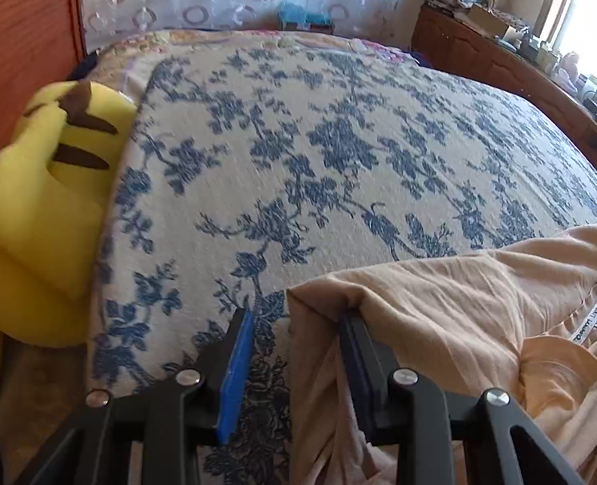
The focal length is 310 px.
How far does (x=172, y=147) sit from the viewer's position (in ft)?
0.639

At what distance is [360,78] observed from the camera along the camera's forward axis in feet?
1.027

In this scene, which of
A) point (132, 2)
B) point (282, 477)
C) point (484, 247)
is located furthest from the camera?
point (132, 2)

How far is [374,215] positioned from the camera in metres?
0.184

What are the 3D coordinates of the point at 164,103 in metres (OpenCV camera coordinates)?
(-0.113, -0.117, 0.229)

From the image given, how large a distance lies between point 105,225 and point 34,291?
0.168 meters

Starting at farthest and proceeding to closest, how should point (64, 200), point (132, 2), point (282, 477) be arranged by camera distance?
point (132, 2) → point (64, 200) → point (282, 477)

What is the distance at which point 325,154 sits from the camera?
21.2 centimetres

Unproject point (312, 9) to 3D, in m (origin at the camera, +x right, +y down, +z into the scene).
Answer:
(0.090, -1.496, 1.601)

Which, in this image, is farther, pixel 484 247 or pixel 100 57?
pixel 100 57

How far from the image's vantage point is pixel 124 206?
157 mm

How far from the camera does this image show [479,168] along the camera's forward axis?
0.795 feet

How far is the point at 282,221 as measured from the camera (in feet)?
0.558

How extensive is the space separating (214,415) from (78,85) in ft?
1.473

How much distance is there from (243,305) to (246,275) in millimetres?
16

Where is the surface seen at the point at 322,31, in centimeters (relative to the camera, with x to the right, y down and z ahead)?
(14.1, -125.8, 155.5)

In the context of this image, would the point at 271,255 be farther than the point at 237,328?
Yes

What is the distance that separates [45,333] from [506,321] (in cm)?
38.5

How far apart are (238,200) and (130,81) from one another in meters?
0.804

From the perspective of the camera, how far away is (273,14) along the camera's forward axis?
1585 mm

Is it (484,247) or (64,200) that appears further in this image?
(64,200)

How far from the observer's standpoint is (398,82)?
1.081 ft

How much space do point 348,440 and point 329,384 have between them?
0.023m
